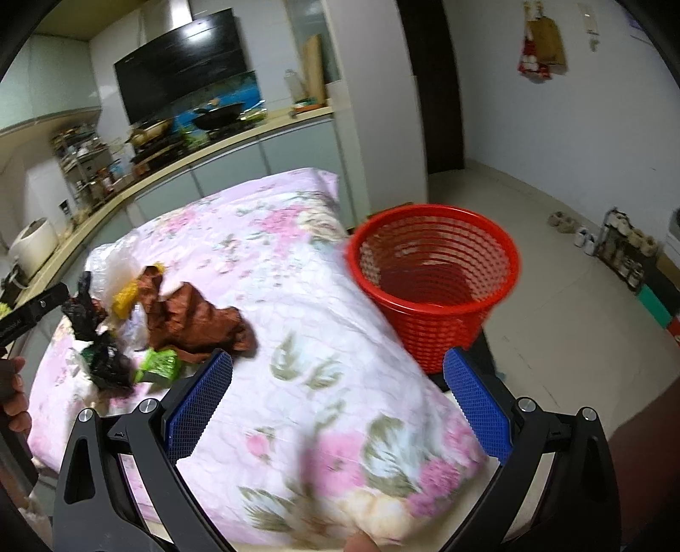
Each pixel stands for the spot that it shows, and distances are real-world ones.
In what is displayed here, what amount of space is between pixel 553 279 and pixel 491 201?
0.828m

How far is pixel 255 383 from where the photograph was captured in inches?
7.19

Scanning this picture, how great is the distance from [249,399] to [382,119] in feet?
3.636

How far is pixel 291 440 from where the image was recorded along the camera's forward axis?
0.142 metres

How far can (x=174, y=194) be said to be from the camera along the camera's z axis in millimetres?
1083

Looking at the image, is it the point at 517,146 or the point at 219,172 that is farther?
the point at 517,146

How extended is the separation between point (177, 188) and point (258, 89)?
867 millimetres

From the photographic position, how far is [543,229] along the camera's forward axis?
1.251m

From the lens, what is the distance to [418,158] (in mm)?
1092

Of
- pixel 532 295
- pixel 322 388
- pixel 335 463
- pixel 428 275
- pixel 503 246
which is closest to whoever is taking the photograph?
pixel 335 463

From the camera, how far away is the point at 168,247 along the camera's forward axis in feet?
1.391

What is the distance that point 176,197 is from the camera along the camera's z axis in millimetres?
1097

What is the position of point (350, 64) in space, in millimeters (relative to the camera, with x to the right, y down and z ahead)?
(50, -834, 763)

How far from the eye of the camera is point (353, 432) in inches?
5.56

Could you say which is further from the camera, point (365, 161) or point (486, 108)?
point (486, 108)

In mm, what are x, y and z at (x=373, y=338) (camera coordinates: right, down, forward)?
(28, 46, 199)

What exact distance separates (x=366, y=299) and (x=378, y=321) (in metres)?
0.026
